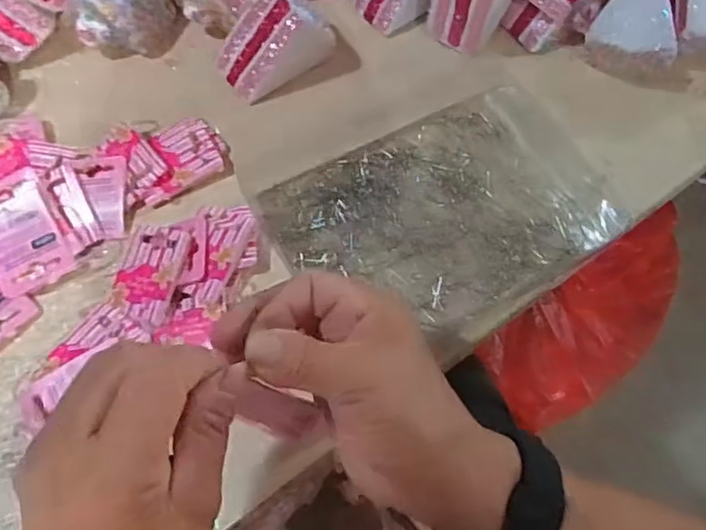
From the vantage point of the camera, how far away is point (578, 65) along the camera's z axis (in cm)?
48.0

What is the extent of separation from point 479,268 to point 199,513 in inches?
9.16

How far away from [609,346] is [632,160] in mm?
823

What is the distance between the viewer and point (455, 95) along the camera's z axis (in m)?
0.472

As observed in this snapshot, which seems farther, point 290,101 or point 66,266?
point 290,101

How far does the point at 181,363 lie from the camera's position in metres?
0.237

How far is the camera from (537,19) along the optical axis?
0.468 m

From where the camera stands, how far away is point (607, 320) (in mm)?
1129

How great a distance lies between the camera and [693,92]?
46.2 cm

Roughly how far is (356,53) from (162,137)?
6.77 inches

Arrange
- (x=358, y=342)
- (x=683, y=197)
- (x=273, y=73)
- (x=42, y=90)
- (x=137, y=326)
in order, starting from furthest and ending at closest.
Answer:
1. (x=683, y=197)
2. (x=42, y=90)
3. (x=273, y=73)
4. (x=137, y=326)
5. (x=358, y=342)

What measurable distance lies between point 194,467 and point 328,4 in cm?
41.7

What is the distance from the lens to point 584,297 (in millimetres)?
1068

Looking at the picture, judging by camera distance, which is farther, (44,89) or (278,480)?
(44,89)

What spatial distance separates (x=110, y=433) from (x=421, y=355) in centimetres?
12.2

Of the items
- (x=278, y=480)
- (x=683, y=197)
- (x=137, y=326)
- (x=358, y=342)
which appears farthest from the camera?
(x=683, y=197)

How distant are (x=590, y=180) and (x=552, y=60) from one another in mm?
128

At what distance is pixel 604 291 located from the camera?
3.512 feet

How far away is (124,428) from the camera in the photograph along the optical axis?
219 millimetres

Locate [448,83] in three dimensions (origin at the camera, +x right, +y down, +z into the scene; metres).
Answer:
(0.081, -0.153, 0.479)

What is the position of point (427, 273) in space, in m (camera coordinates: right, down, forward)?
(0.053, 0.005, 0.406)

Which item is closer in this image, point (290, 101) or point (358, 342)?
point (358, 342)

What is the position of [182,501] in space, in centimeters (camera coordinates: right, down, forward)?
(-6.0, 8.6, 23.8)
